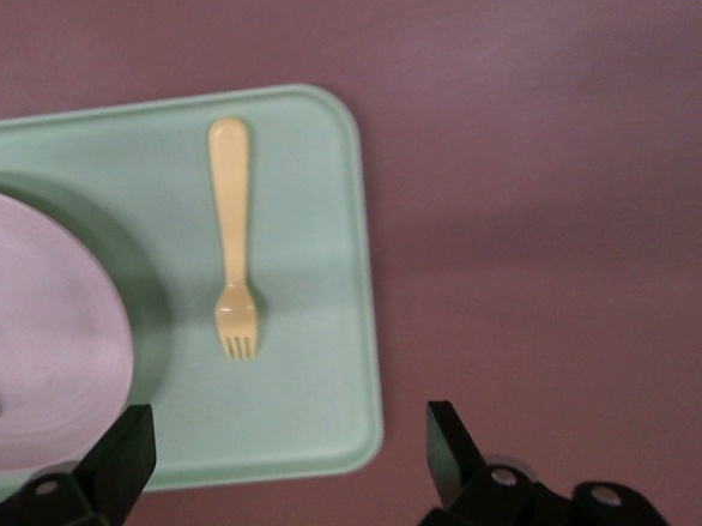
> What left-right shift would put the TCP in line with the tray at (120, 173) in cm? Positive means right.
-11
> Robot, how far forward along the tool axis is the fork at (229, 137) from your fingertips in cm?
12
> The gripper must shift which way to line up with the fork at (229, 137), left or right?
left
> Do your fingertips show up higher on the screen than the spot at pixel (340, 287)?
no
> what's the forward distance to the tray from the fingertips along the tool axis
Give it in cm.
13
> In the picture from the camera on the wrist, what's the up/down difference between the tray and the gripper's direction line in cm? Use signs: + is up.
9
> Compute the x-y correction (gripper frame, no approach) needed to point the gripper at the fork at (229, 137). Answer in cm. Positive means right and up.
(-4, 11)
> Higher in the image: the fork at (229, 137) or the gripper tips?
the fork at (229, 137)
